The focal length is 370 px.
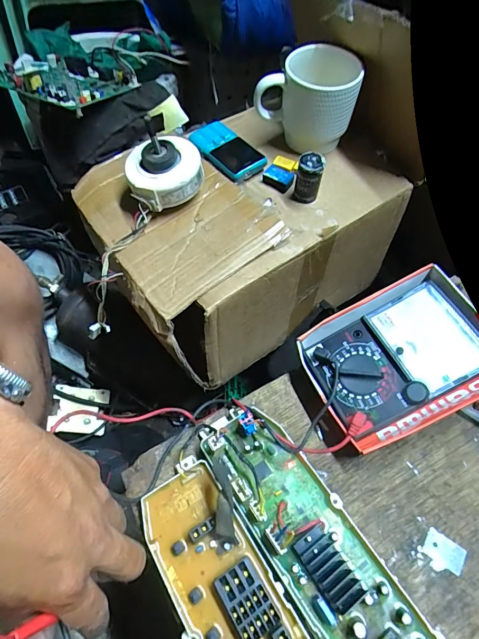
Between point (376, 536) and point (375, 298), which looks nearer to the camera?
point (376, 536)

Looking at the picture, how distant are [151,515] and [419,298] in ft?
1.05

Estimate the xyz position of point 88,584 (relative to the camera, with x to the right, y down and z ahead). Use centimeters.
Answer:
(-8.6, 15.1, 21.4)

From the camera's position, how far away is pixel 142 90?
593mm

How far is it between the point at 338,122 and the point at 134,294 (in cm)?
32.5

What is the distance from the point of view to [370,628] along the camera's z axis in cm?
27.6

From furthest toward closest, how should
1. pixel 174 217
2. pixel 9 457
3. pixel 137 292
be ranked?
pixel 174 217 > pixel 137 292 > pixel 9 457

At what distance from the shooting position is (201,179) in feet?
1.48

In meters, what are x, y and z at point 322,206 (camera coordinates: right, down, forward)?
(0.103, -0.140, 0.462)

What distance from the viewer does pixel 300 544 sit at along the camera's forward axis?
0.30 metres

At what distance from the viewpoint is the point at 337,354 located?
1.216 feet

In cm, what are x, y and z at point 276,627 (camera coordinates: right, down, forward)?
(2.7, 22.4, 27.3)

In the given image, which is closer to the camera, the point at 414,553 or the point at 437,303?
the point at 414,553

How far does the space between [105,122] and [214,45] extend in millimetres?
206

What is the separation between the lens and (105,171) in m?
0.50

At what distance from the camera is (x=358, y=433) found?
0.33 meters

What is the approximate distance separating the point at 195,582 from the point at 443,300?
0.33 meters

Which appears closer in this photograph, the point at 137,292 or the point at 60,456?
the point at 60,456

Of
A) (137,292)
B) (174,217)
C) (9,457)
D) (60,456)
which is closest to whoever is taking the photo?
(9,457)

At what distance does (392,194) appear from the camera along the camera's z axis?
47.9 centimetres

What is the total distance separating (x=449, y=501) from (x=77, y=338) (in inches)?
22.55

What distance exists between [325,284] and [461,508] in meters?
0.31

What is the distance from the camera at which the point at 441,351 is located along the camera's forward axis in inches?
13.64
